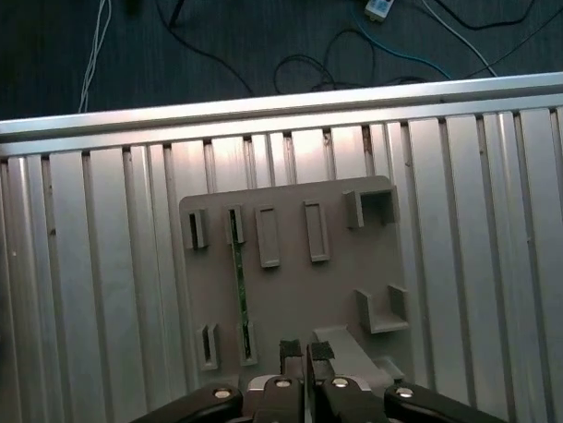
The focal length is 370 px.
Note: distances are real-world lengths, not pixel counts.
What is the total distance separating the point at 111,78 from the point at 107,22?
19.0 cm

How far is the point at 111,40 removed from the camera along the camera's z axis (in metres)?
1.20

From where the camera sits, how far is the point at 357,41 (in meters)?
1.23

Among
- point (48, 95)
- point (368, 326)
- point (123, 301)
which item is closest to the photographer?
point (368, 326)

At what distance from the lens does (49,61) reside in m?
1.19

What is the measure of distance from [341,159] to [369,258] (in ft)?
0.33

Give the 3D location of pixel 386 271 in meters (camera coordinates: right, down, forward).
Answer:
(0.102, 0.058, 0.356)

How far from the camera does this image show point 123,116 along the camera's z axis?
0.36m

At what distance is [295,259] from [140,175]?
17.3 centimetres

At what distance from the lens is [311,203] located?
34.4 centimetres

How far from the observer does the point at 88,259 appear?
35.3cm

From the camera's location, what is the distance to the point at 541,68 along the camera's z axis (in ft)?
4.15

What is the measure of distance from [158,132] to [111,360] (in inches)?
8.93

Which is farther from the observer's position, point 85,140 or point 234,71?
point 234,71

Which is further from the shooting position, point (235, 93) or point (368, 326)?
point (235, 93)

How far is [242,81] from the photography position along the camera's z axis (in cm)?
120.2

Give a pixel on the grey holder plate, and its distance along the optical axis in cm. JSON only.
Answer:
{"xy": [293, 296], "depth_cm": 35.1}

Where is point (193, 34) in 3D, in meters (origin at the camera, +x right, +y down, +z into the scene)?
(-0.290, -0.582, 1.204)
